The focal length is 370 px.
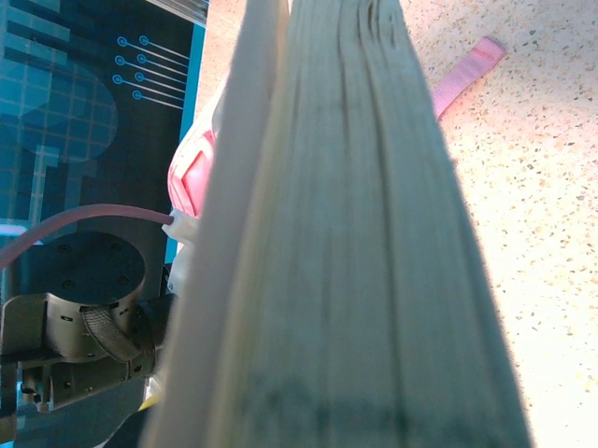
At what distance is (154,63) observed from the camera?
2.461ft

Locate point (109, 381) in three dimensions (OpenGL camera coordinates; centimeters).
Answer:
(-13.1, -10.6, -24.9)

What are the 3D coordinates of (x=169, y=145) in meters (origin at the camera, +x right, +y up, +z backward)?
(-0.283, 0.179, -0.788)

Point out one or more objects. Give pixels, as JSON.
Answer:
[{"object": "book", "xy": [355, 234]}]

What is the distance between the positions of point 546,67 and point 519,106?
31mm

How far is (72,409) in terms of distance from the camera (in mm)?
708

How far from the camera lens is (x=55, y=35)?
63.6 centimetres

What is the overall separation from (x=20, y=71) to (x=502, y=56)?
72.2 cm

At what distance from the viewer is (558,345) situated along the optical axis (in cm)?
25.0

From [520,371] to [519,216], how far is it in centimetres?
11.5

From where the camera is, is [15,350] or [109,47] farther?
[109,47]

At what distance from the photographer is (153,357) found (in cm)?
26.8

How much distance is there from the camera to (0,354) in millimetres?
198

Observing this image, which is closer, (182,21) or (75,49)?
(75,49)

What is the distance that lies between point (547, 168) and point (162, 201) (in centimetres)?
71.2

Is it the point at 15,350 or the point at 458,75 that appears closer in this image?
the point at 15,350

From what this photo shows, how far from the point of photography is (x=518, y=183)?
279 mm

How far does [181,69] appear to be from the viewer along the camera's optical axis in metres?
0.79
